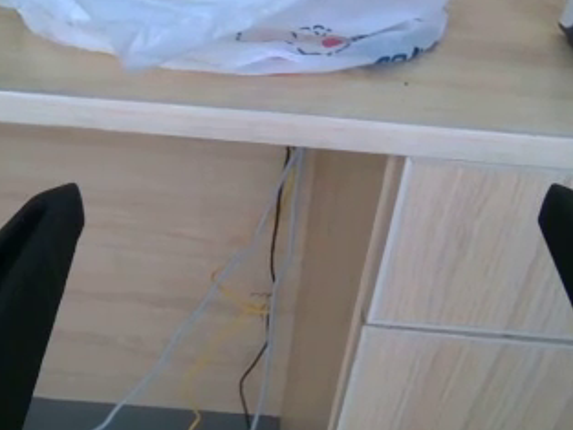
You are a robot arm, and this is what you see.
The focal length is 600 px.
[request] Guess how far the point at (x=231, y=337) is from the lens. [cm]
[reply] About 106 centimeters
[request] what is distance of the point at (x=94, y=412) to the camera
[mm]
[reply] About 1164 millimeters
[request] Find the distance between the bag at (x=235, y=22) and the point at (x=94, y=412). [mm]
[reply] About 1064 millimeters
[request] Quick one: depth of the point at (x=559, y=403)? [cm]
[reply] About 46 centimeters
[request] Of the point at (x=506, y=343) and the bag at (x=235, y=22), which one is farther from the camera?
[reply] The point at (x=506, y=343)
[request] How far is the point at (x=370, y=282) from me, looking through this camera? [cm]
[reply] About 40 centimeters
